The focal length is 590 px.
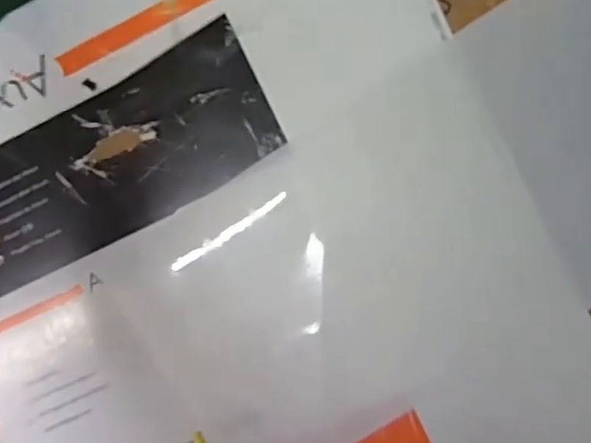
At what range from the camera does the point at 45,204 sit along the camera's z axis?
347 millimetres

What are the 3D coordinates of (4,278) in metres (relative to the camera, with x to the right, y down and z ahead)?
(-0.174, 0.033, 0.353)

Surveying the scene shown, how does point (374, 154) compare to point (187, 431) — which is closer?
point (374, 154)

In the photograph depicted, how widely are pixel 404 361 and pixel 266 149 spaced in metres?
0.141

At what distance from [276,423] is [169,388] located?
6.5cm

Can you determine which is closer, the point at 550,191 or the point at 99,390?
the point at 550,191

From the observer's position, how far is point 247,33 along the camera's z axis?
1.051 feet

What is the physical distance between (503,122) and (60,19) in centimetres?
25.4

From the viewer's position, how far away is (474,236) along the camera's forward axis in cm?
33.0

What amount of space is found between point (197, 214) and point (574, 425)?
0.236m

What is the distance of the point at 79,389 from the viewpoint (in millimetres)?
360

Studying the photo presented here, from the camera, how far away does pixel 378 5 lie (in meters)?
0.312

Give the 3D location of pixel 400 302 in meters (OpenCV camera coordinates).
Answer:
(0.057, 0.043, 0.336)

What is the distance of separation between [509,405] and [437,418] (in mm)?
40

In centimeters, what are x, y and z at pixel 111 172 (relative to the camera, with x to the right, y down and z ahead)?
(-10.8, -2.9, 34.2)

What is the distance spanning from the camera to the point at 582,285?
1.078ft

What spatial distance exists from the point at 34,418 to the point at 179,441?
0.287 ft

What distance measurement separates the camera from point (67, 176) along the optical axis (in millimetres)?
342

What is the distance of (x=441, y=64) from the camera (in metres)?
0.316

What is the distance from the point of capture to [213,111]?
1.089 ft
